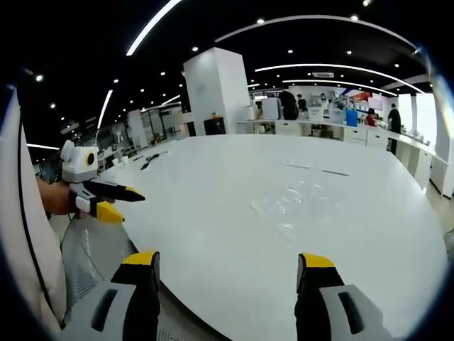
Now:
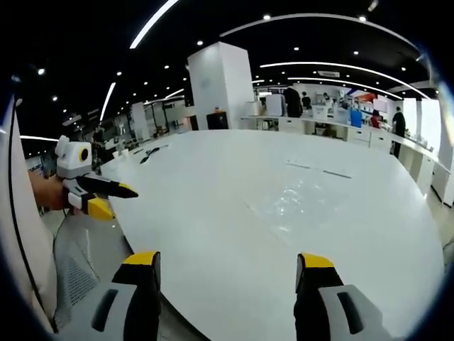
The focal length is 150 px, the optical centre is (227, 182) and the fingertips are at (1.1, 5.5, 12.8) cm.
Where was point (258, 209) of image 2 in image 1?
[261, 209]
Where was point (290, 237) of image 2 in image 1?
[293, 233]
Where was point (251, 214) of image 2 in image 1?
[253, 215]
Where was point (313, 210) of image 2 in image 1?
[313, 209]
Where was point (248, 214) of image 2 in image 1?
[250, 216]
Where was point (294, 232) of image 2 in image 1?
[297, 230]
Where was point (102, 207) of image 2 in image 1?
[111, 209]
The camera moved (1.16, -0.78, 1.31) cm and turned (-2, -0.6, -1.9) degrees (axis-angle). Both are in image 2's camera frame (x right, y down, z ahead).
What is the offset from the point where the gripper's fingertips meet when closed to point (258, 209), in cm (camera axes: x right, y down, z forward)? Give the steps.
In image 1: (261, 209)
Lens distortion: small
Corrected for the turn = (261, 209) rotated by (2, 0.6, 1.9) degrees = (262, 205)
Disparity in x = 262 - 258 = 4 px, too small to triangulate
Depth: about 34.7 cm
Right of the camera: about 7.3 cm
Down from the camera: about 6.5 cm
Offset = (right, down, depth) - fingertips = (7.3, 6.5, 34.7) - (1.1, 5.5, 12.8) = (6.2, 1.0, 21.9) cm
Between the fingers? no
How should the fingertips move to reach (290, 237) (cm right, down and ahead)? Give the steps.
In image 1: (293, 233)
Lens distortion: too large to triangulate
Depth: about 26.0 cm
Right of the camera: about 12.2 cm
Down from the camera: about 10.7 cm
Offset = (right, down, depth) - fingertips = (12.2, 10.7, 26.0) - (1.1, 5.5, 12.8) = (11.1, 5.2, 13.2) cm
Between the fingers? no
